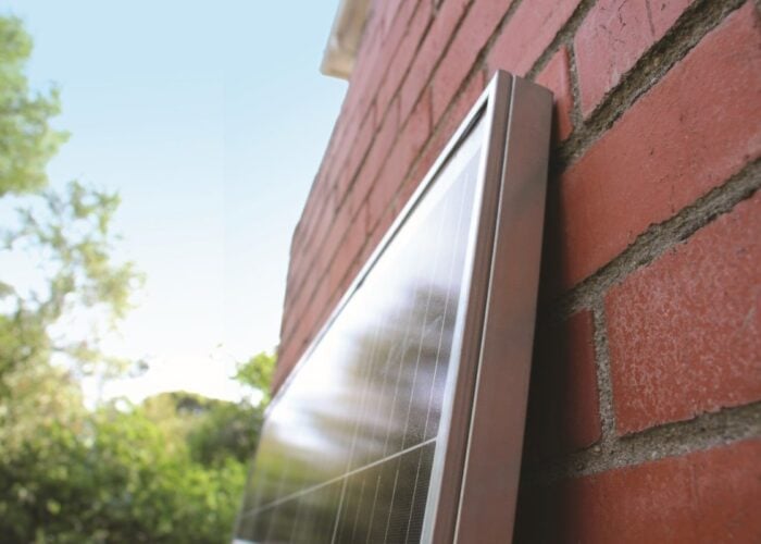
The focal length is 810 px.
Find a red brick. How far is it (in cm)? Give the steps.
Pixel: (563, 390)
Edge pixels: (556, 455), (572, 316)
Size in pixels = sqrt((572 - 556)^2 + (455 - 316)^2) = 140 px
Actual size ≈ 6.5 cm
Distance = focal length * actual size / size in pixels = 810 * 6.5 / 140 = 37.6 cm
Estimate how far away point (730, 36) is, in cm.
33.5
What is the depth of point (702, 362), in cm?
32.6
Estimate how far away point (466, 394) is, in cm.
35.4
